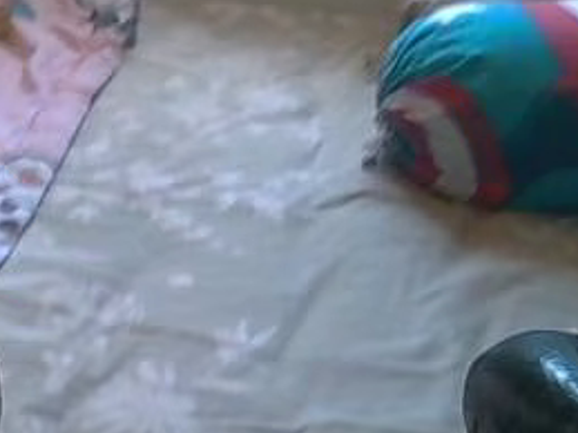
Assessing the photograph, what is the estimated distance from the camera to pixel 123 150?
0.924 m

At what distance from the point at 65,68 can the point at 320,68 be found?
342 mm

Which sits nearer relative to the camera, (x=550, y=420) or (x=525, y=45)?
(x=550, y=420)

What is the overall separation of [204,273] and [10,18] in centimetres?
55.2

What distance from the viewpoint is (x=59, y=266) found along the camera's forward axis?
727 mm

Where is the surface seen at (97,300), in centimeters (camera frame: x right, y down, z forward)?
(-15.2, 6.6, 69.5)

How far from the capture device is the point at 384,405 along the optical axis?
2.096 ft

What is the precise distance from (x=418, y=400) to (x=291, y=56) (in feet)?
2.265

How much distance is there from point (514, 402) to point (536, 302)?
71.8 centimetres

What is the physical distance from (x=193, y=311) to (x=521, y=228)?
352 mm

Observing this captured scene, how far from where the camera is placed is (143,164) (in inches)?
35.70

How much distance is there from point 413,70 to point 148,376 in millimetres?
433

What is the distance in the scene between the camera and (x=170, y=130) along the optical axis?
3.224 feet

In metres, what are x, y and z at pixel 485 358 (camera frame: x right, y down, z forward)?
(0.022, 0.016, 0.103)

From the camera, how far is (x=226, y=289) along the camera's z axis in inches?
29.00

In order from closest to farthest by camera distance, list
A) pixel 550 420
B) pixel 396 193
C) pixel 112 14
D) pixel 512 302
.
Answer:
pixel 550 420
pixel 512 302
pixel 396 193
pixel 112 14

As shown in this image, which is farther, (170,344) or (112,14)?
(112,14)

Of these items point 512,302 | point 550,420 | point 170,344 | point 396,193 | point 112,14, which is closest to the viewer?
point 550,420

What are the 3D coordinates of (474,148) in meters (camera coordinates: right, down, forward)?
(0.169, -0.060, 0.874)

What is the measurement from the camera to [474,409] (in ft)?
0.344

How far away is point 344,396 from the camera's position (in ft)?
2.097

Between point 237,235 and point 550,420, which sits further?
point 237,235

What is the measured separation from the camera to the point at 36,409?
22.55 inches
